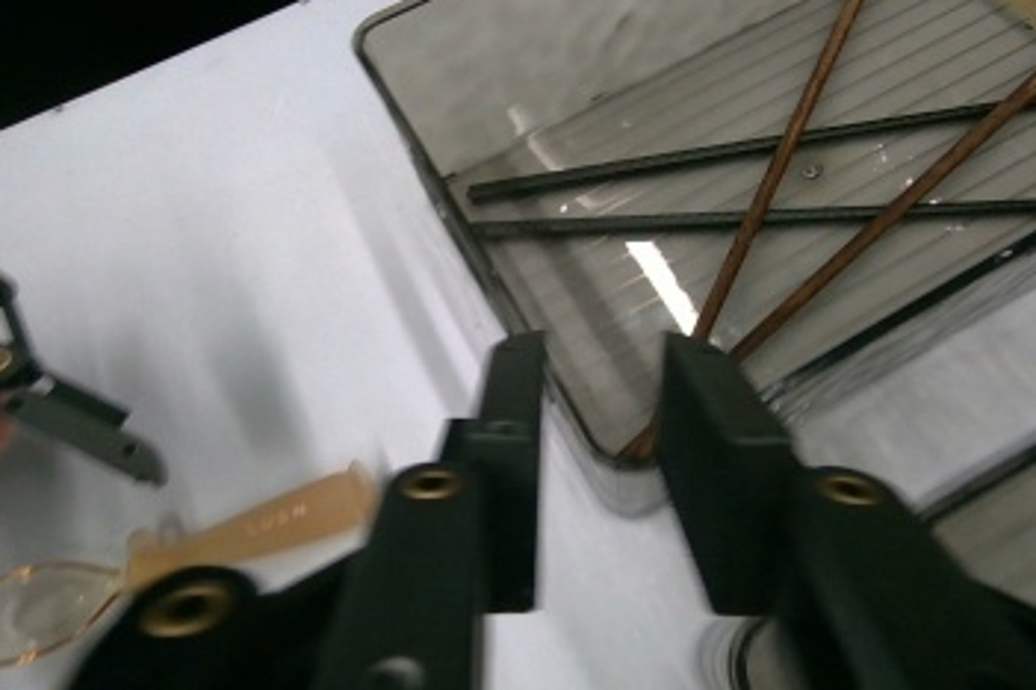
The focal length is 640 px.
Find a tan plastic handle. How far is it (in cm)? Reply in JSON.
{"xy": [320, 508], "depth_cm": 19.4}
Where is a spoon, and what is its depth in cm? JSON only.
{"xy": [36, 605], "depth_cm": 20.9}
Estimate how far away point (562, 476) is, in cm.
20.4
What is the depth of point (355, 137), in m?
0.276
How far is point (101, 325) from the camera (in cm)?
25.2
